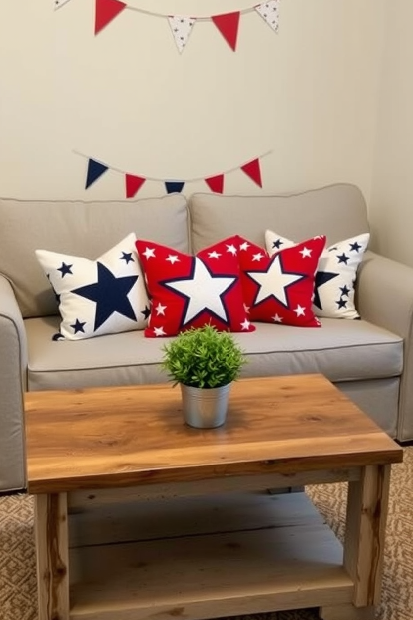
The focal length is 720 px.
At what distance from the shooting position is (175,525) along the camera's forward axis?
73.8 inches

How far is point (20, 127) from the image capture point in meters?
2.82

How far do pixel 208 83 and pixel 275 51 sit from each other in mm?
320

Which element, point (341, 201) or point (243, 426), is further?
point (341, 201)

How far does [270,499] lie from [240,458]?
0.54 m

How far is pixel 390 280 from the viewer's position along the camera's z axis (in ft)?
8.69

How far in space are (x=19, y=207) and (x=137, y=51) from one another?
0.81 m

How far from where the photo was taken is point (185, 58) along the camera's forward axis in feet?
9.61

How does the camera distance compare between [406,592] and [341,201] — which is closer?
[406,592]

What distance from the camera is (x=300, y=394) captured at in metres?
1.88

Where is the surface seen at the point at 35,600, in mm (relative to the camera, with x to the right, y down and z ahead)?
(-418, 709, 1769)

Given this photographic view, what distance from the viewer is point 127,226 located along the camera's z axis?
2.72m

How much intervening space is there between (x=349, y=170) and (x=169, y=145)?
0.84 m

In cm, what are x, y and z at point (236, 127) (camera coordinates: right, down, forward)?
(13, -78, 306)

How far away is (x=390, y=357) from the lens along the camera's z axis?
2.49 m

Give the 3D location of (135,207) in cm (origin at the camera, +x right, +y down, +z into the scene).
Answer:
(-28, -40, 277)

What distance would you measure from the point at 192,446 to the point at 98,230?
52.4 inches

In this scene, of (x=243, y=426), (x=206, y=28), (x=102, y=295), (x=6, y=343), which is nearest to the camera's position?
(x=243, y=426)

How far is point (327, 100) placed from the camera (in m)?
3.13

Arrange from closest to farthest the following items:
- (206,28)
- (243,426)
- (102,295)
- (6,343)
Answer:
(243,426)
(6,343)
(102,295)
(206,28)

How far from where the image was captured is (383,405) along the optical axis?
2.55 m

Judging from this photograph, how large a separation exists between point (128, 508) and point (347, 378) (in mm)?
924

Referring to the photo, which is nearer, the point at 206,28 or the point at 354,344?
the point at 354,344
